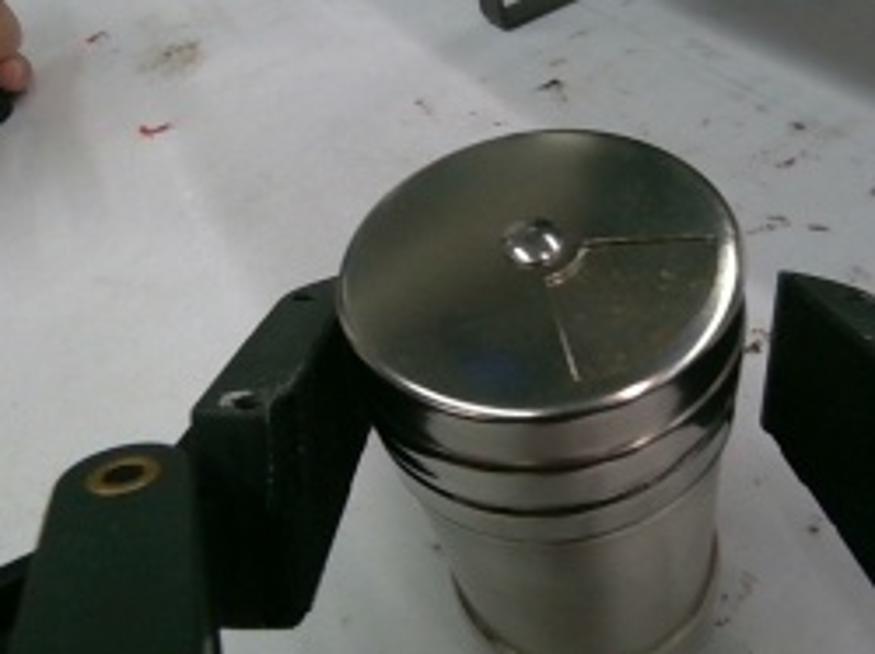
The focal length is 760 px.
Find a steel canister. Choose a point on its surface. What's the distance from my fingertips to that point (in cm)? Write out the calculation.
Where the fingertips would meet: pixel (560, 329), depth ≈ 11.2 cm
Steel canister: pixel (544, 313), depth ≈ 7.2 cm
Ahead = object depth − fingertip depth = 7.2 − 11.2 = -4.0 cm
Right of the fingertips ≈ -0.5 cm
Down from the fingertips ≈ -0.4 cm
Total distance = √(ahead² + right² + down²) = √((-4.0)² + (-0.5)² + (-0.4)²) = 4.1 cm
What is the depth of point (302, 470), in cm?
7.3
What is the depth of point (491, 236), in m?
0.081
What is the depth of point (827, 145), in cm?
20.3
